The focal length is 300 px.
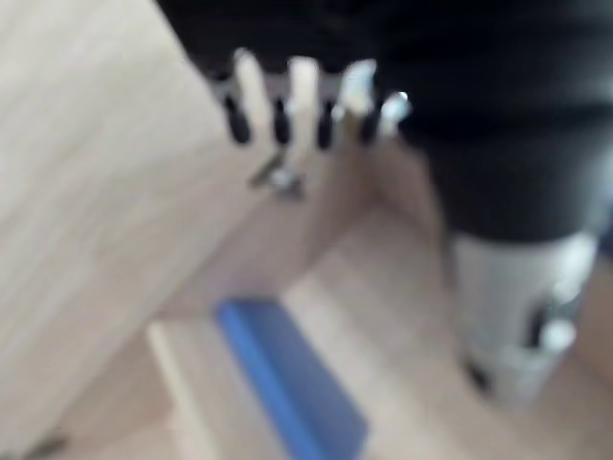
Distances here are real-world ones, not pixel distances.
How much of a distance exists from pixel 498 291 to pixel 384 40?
88mm

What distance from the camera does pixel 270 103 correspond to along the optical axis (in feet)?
0.482

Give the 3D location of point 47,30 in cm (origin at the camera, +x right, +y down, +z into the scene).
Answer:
(-18.4, -15.1, 20.3)

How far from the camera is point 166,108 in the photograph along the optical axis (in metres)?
0.278

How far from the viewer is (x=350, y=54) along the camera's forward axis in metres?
0.065

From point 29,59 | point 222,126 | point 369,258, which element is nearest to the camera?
point 29,59

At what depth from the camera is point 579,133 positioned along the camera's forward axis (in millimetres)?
70

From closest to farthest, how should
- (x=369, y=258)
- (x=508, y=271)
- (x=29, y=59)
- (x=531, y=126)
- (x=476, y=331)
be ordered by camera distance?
1. (x=531, y=126)
2. (x=508, y=271)
3. (x=476, y=331)
4. (x=29, y=59)
5. (x=369, y=258)

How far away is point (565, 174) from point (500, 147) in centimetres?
1.7

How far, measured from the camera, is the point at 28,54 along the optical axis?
8.12 inches

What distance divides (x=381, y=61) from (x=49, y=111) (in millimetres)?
290

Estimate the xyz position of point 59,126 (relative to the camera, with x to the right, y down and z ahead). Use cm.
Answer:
(-21.0, -10.0, 24.7)

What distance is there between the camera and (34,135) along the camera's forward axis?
243 mm

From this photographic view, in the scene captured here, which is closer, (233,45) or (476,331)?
(233,45)

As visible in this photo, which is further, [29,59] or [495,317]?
[29,59]

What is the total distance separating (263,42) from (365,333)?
0.485 metres

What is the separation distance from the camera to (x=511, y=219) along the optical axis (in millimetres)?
79

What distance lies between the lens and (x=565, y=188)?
71mm

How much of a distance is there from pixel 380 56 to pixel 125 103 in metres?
0.275

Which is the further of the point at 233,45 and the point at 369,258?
the point at 369,258

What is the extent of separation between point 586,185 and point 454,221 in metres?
0.039

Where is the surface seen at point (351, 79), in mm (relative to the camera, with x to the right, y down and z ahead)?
(40, -176, 314)

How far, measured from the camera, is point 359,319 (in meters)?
0.510
